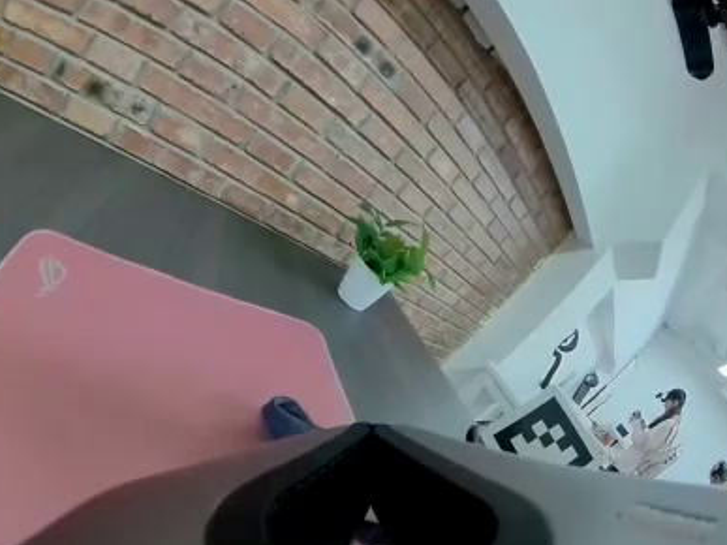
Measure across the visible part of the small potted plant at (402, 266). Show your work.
True size ≈ 16.1 cm
Edge pixels: (355, 254), (429, 273)
Size in pixels = √((429 − 355)² + (273 − 254)²) = 76 px
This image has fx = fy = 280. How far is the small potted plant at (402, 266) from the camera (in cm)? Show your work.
Depth = focal length × true size / size in pixels = 280 × 16.1 / 76 = 59.3 cm
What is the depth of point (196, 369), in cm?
24.4
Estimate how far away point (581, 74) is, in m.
0.51
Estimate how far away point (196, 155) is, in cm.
48.1
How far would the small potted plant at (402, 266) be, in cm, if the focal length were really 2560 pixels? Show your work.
Depth = focal length × true size / size in pixels = 2560 × 16.1 / 76 = 542.3 cm
